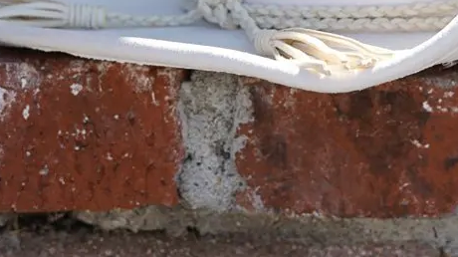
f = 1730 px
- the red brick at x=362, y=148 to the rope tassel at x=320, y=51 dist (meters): 0.043
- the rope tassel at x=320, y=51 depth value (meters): 0.651
